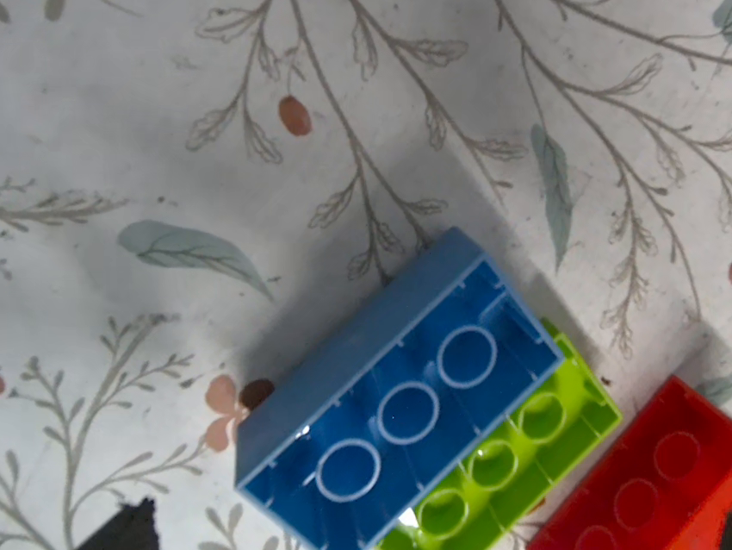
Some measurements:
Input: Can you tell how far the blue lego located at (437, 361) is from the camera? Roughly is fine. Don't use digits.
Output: Five inches
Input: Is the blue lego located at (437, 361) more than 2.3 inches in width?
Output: Nope
